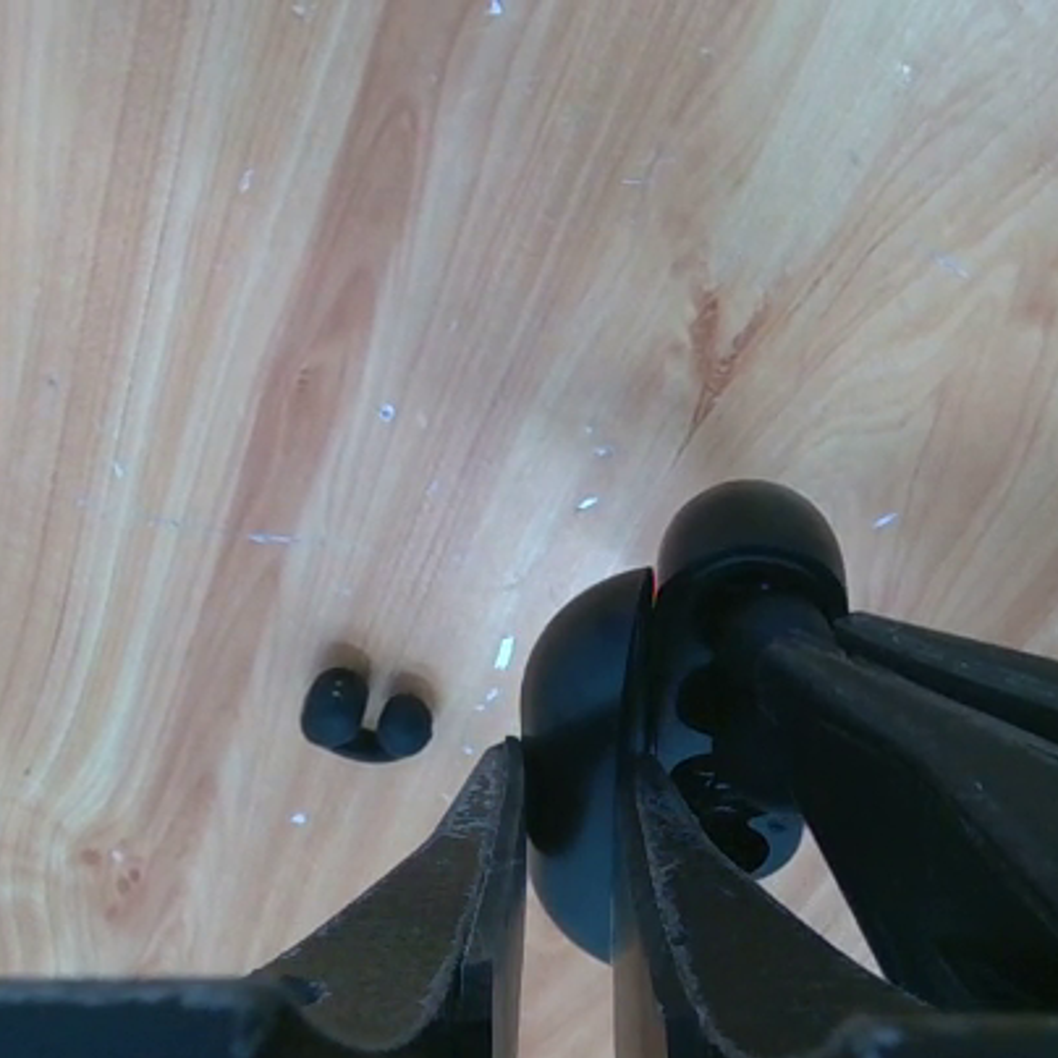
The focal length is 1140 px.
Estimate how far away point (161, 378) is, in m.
0.209
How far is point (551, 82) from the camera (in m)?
0.175
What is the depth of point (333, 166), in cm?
18.5
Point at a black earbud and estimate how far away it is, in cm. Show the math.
Pixel: (336, 700)
Edge pixels: (307, 695), (422, 745)
Apparent size = sqrt((422 - 307)**2 + (745 - 695)**2) = 125 px
Physical size ~ 2.6 cm
Depth = focal length * physical size / apparent size = 1140 * 2.6 / 125 = 23.7 cm
